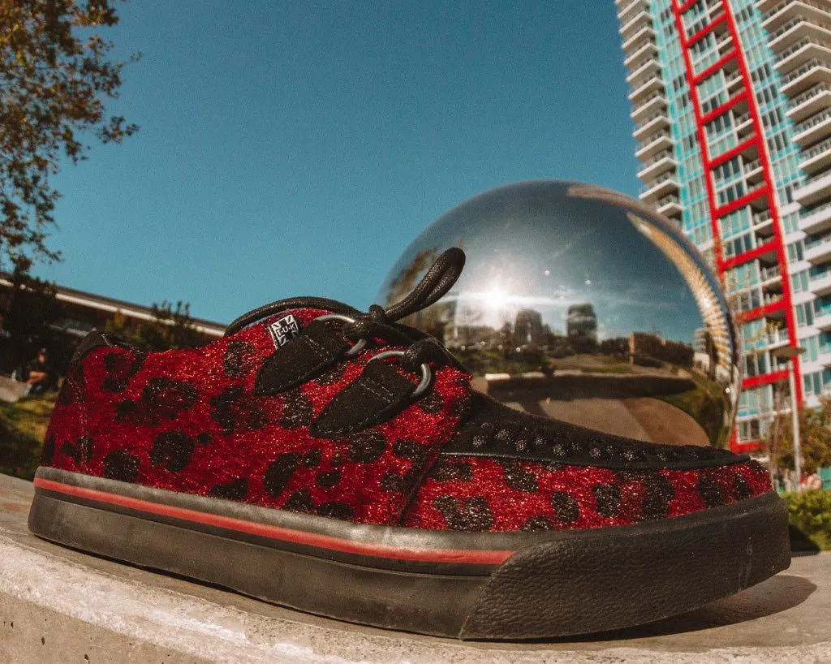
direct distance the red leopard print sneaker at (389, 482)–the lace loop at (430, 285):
8.9 centimetres
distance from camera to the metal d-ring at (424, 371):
31.1 centimetres
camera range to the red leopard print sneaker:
28.9 centimetres
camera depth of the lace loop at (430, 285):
33.7 centimetres
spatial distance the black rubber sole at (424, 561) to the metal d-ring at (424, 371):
7.3 centimetres
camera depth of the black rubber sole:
27.6 centimetres
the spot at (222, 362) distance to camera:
31.9 centimetres
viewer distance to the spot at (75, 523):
33.6 centimetres
